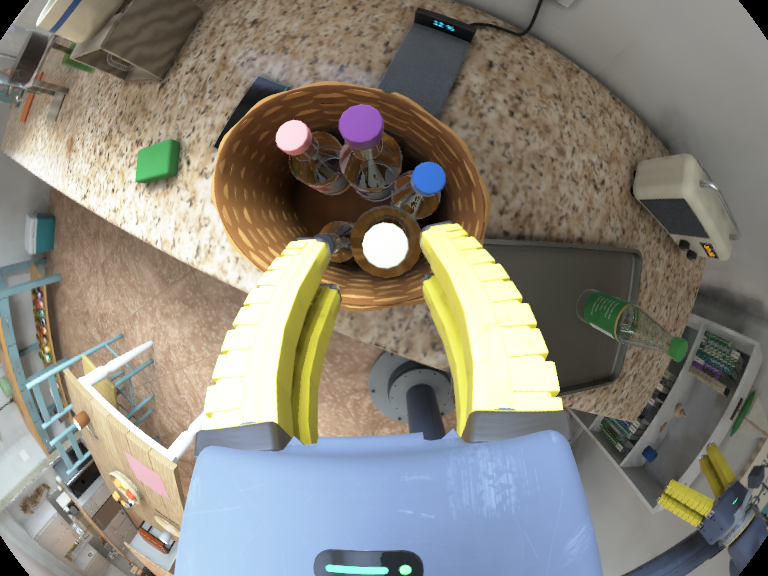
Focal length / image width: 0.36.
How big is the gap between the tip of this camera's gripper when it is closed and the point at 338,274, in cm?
15.7

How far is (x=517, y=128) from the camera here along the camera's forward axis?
343mm

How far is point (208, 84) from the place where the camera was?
32.8cm

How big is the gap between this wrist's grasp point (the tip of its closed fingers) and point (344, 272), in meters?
0.170

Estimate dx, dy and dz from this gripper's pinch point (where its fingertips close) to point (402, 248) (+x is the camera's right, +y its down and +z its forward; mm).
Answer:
(14, -14, 18)

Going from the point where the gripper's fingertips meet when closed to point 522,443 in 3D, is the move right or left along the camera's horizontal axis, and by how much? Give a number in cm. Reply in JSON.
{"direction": "right", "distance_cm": 3.2}

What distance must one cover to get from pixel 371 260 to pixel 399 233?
0.077 ft

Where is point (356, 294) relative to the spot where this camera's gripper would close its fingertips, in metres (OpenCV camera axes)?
(-0.022, 0.015, 0.102)

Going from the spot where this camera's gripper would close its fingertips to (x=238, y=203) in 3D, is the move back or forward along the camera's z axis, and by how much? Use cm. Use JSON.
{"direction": "forward", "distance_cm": 9.5}

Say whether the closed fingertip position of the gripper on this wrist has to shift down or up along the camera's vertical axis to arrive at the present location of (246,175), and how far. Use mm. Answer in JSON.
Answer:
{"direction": "up", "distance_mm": 110}

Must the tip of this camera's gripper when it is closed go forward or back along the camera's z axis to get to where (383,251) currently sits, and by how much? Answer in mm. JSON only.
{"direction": "forward", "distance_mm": 19}

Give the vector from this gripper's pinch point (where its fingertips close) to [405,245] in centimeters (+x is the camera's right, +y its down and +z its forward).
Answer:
(1.6, -1.6, 1.8)

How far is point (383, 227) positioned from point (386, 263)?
0.072 feet

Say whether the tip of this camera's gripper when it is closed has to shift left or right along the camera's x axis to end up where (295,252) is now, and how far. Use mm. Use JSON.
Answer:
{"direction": "left", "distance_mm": 39}

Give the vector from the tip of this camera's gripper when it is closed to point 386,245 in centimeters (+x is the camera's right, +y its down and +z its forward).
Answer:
(0.5, -1.6, 1.8)

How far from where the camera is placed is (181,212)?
14.93 inches

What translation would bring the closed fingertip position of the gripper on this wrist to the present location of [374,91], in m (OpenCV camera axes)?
(-0.005, -0.155, 0.044)

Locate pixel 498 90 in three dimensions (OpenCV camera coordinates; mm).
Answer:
(181, -312, 330)

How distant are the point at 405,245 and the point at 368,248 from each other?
2.2 cm

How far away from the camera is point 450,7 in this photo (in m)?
0.292
